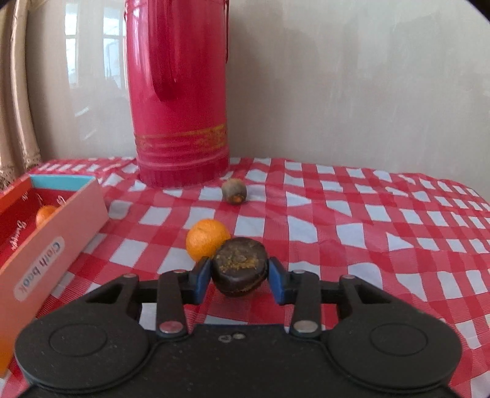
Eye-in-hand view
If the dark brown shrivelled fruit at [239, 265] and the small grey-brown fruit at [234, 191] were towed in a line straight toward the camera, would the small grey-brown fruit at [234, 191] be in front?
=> no
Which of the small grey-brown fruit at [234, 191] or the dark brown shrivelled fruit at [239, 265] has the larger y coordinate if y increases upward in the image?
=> the small grey-brown fruit
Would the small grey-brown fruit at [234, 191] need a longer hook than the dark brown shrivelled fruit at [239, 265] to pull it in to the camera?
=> yes
